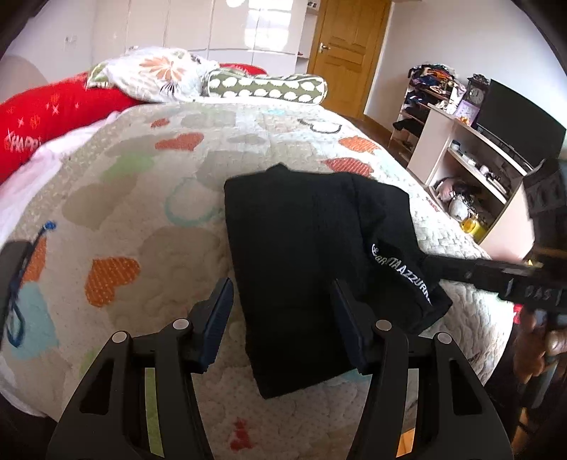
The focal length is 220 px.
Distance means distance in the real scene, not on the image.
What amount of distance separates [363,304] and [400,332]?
0.081ft

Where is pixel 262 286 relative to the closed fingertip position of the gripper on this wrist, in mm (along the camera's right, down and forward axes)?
(-12, 0, 5)

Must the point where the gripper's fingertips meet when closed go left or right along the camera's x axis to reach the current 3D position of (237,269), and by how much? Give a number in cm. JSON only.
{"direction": "left", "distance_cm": 3.0}

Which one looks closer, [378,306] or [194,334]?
[194,334]

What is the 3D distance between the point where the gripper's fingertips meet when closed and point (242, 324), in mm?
42

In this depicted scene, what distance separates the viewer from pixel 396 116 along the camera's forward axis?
2.134 m

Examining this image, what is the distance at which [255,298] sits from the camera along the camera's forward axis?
13.1 cm

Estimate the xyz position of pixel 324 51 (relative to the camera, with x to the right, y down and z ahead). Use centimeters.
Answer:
(54.8, -227.6, 203.0)

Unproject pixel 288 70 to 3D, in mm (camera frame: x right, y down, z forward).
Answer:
(73, -1565, 1710)

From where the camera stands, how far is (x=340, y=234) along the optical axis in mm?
157

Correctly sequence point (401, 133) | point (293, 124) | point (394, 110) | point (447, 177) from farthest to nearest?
point (394, 110), point (401, 133), point (447, 177), point (293, 124)

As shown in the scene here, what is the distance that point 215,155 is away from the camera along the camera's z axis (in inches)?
12.04

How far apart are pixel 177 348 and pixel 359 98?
3.396 metres

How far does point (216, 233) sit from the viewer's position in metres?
0.197

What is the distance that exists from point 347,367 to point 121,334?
114 mm

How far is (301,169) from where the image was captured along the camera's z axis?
306 mm

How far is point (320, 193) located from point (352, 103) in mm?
3193

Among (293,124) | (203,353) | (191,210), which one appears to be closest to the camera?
(203,353)

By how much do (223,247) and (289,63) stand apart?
2.206 m

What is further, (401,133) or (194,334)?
(401,133)

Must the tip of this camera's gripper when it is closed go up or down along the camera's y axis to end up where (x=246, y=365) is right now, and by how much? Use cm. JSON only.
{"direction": "down", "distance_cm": 5.3}

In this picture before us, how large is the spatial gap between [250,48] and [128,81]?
64.22 inches

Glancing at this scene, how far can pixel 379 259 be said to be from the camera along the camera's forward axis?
5.60 inches

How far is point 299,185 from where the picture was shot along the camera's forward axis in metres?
0.194

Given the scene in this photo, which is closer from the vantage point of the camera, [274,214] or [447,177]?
[274,214]

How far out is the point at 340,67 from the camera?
2208 millimetres

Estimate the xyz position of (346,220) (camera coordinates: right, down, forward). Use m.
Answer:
(0.052, -0.009, 0.167)
